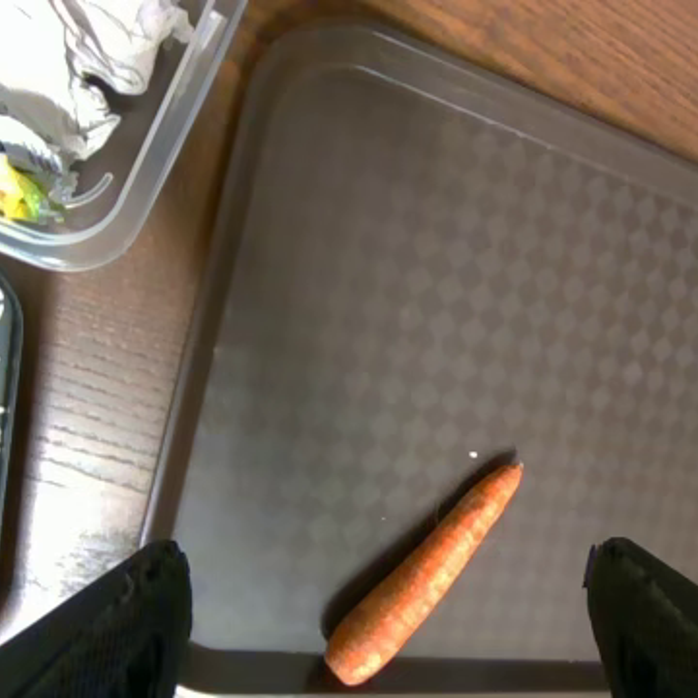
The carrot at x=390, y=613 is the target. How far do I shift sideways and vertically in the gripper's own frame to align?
0.3 centimeters to the right, then 16.4 centimeters down
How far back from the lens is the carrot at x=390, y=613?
28.9 centimeters
